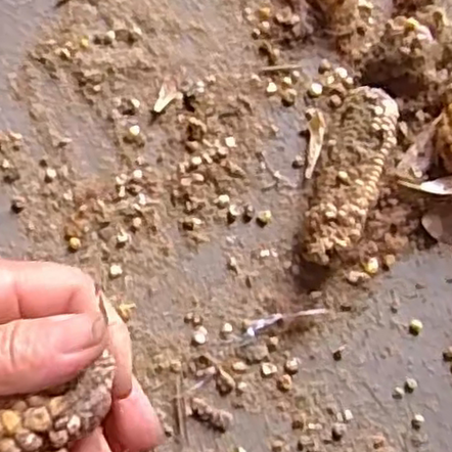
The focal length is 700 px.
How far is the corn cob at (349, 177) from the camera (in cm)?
51.3
